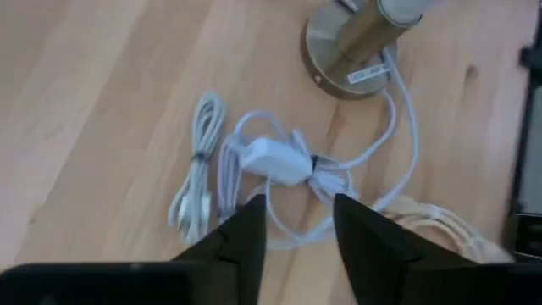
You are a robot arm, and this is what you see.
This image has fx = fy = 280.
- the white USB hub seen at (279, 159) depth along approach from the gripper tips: 8.2 centimeters
